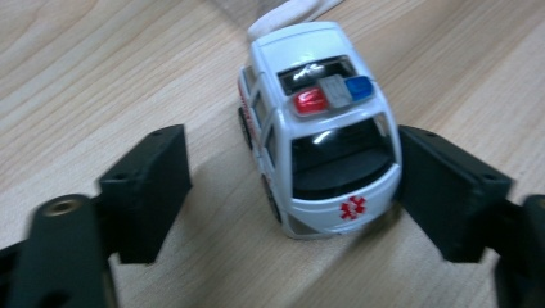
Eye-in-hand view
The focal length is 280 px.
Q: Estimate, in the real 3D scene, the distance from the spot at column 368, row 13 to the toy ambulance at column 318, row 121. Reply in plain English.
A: The segment joining the spot at column 368, row 13 and the toy ambulance at column 318, row 121 has a length of 93 mm.
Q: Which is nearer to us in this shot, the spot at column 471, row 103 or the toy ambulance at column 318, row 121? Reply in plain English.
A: Depth-wise, of the spot at column 471, row 103 and the toy ambulance at column 318, row 121, the nearer is the toy ambulance at column 318, row 121.
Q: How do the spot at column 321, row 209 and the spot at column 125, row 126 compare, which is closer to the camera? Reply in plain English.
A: Of the two, the spot at column 321, row 209 and the spot at column 125, row 126, the one nearest the camera is the spot at column 321, row 209.
